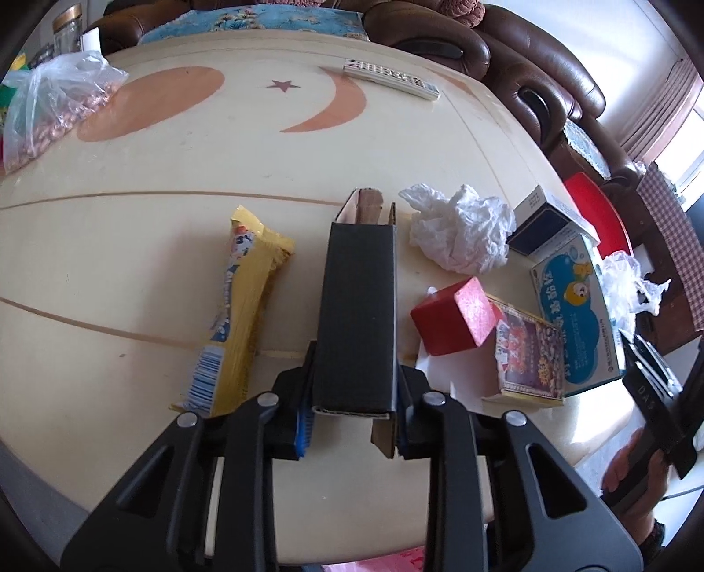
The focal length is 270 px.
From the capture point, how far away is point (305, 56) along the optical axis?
31.2 centimetres

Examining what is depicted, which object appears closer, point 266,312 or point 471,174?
point 266,312

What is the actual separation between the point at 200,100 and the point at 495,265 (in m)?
0.32

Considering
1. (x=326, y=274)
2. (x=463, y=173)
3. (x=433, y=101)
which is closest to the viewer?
(x=326, y=274)

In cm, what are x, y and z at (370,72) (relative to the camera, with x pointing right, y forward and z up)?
(2.5, 28.7, 28.6)

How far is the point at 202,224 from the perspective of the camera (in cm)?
14.8

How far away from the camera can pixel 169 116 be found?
187mm

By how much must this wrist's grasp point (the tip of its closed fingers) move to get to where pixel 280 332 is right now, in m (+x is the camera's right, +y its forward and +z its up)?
(-0.036, 0.003, 0.009)

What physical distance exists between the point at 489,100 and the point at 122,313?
691mm

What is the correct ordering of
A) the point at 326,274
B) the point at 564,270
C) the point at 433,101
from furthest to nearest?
the point at 433,101, the point at 564,270, the point at 326,274

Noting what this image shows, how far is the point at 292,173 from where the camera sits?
0.602 feet

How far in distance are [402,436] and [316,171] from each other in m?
0.18

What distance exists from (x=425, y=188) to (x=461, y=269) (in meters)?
0.06

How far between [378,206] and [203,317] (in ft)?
0.34

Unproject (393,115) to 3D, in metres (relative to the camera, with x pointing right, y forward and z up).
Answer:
(0.047, 0.263, 0.190)

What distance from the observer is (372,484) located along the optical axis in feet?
0.36

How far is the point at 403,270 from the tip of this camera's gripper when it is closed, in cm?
6.6

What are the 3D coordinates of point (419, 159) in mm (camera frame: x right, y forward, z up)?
(63, 231, 116)

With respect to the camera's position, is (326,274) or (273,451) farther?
(326,274)

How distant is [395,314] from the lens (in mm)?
88

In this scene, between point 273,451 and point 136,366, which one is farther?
point 136,366

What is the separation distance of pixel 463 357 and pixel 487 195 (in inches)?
6.96

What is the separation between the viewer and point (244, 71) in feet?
0.83

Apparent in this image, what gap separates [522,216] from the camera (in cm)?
17.8

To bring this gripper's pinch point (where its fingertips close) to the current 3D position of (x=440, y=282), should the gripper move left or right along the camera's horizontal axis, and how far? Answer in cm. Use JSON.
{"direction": "right", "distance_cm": 5.9}

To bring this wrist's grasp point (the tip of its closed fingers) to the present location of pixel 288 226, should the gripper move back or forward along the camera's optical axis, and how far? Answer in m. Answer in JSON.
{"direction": "forward", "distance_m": 0.032}

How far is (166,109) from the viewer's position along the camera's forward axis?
192 mm
